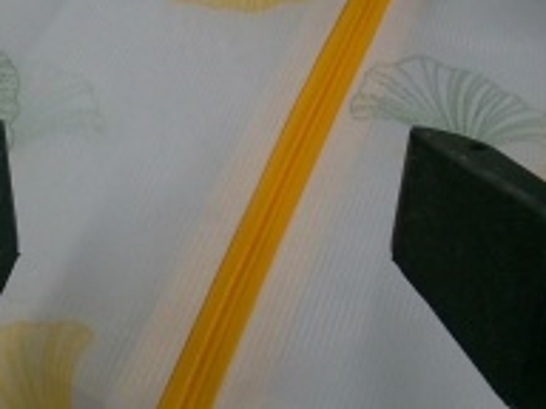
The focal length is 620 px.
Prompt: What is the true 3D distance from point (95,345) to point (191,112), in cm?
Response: 6.3

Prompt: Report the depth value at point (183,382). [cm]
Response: 12.7

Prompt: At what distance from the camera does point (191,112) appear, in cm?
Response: 15.5

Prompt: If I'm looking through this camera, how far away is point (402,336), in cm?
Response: 14.4

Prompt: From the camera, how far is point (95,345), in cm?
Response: 12.5

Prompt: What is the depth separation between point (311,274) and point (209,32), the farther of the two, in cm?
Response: 2.2

